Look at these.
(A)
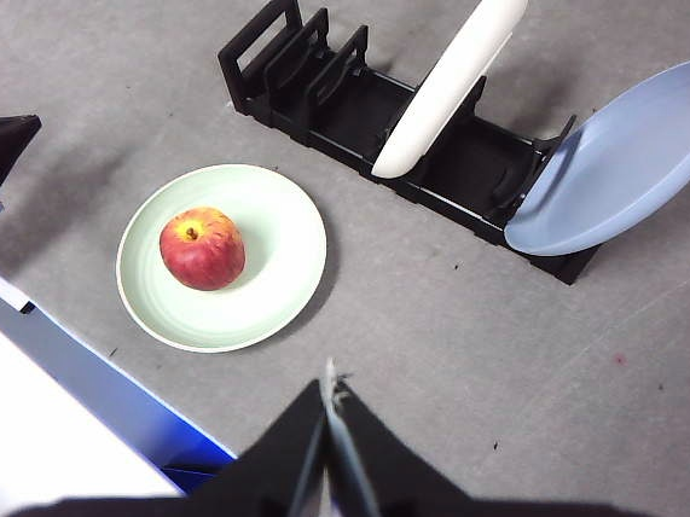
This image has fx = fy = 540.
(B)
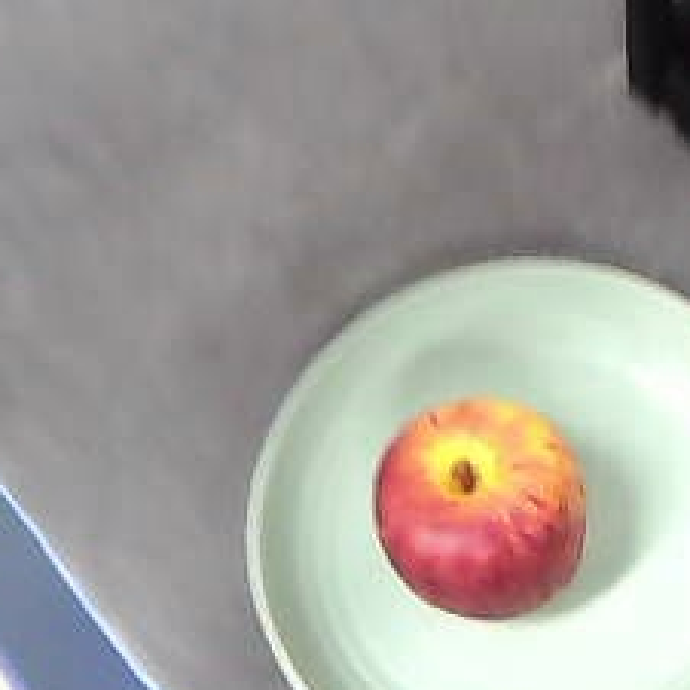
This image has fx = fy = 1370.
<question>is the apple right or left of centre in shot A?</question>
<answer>left</answer>
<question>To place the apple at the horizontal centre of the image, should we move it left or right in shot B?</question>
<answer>left</answer>
